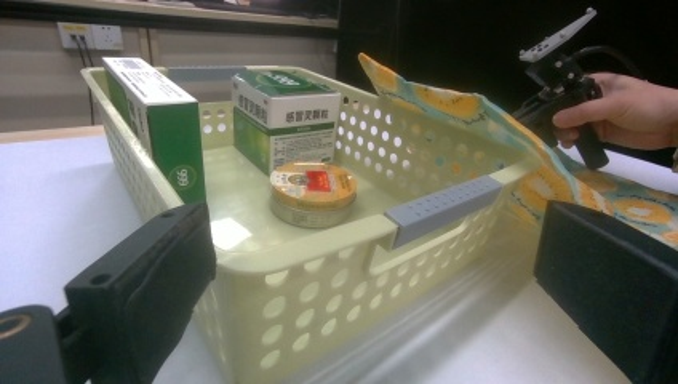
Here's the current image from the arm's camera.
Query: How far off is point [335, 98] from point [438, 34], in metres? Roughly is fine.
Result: 1.16m
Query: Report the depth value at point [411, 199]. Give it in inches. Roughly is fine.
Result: 12in
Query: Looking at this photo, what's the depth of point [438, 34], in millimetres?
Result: 1304mm
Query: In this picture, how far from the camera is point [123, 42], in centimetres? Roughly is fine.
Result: 124cm
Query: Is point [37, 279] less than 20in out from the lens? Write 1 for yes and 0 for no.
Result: 1
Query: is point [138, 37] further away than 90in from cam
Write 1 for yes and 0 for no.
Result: 0
